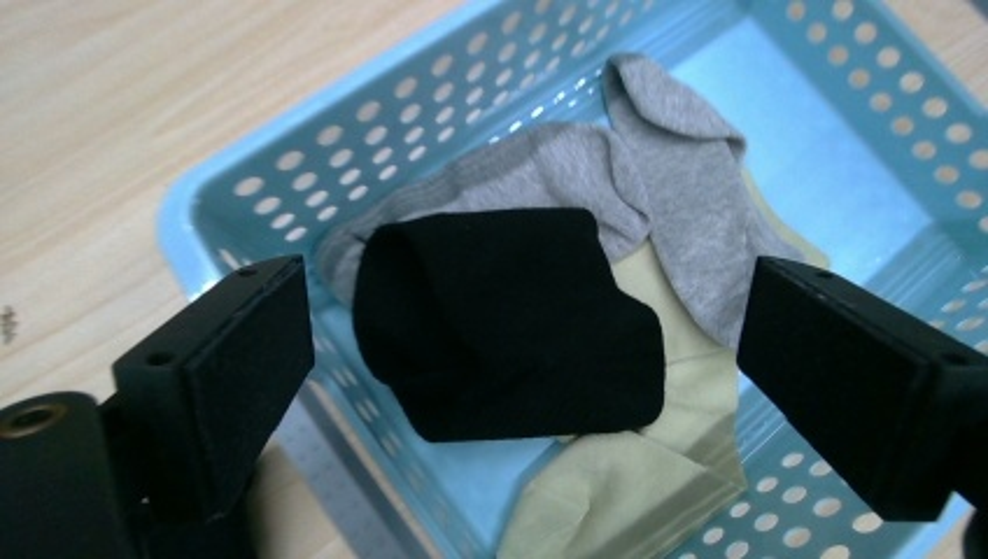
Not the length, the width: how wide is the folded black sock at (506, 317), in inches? About 4.6 in, judging by the image.
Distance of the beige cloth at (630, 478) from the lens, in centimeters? Looks like 20.4 cm.
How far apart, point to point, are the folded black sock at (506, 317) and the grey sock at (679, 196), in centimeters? Somewhere around 10.8 cm.
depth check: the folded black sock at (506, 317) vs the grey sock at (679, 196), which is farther The grey sock is farther.
